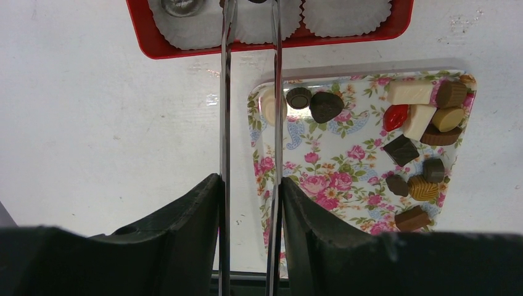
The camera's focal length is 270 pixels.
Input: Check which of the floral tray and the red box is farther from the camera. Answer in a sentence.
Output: From the camera's viewpoint, the farther of the floral tray and the red box is the floral tray.
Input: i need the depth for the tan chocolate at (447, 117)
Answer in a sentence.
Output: Relative to the camera, the tan chocolate at (447, 117) sits at a depth of 250 millimetres.
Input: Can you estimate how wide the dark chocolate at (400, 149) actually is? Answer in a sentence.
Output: The dark chocolate at (400, 149) has a width of 25 millimetres.
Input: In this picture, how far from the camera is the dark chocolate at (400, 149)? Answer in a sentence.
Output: The distance between the lens and the dark chocolate at (400, 149) is 275 millimetres.
